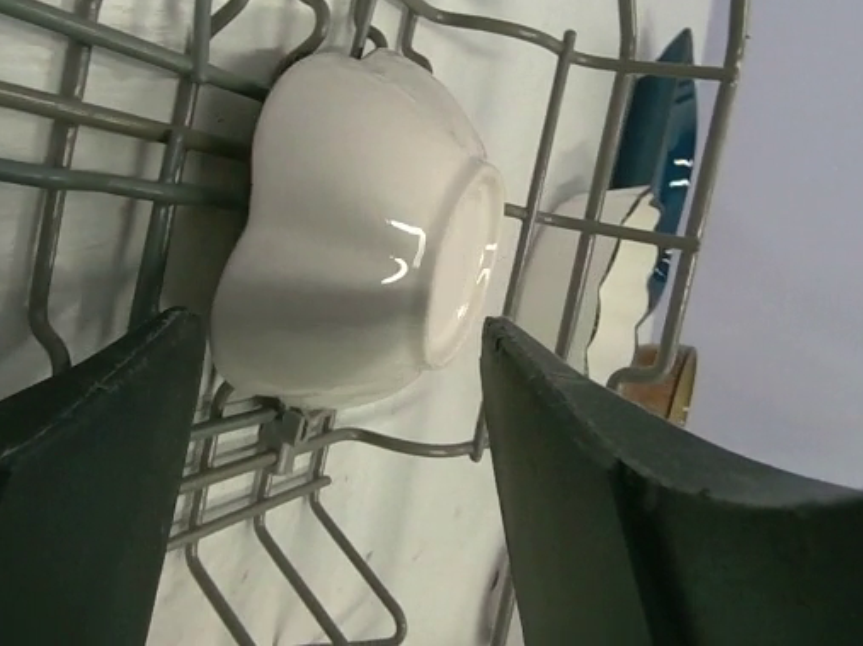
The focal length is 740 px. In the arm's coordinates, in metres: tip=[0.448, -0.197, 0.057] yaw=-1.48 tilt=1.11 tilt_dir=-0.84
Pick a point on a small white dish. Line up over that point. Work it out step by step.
Small white dish: at (361, 255)
Where the gripper would land: (291, 318)
Gap right in the image ≈ 0.011 m
Gap up in the image ≈ 0.012 m
Image right, in the arm's axes = (cos(yaw), sin(yaw)) = (cos(-1.48), sin(-1.48)) = (0.091, -0.996)
Image up, in the arm's axes = (-sin(yaw), cos(yaw)) = (0.996, 0.091)
Move = gap right × image right + gap up × image up = 0.011 × (0.091, -0.996) + 0.012 × (0.996, 0.091) = (0.013, -0.010) m
New position = tip + move = (0.448, -0.197) + (0.013, -0.010) = (0.461, -0.207) m
Distance to move = √(0.013² + (-0.010)²) = 0.016 m
Already lined up (within 0.02 m)? 0.016 < 0.02, so yes
